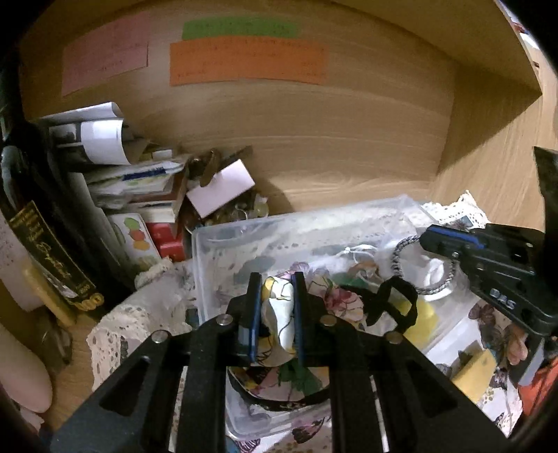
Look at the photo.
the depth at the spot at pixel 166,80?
It's 19.2 centimeters away.
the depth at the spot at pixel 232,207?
It's 25.1 centimeters away.
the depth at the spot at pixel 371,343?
It's 6.8 centimeters away.
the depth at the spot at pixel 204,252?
It's 16.9 centimeters away.
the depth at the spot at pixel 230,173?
It's 22.4 centimeters away.
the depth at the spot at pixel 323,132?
It's 29.3 centimeters away.
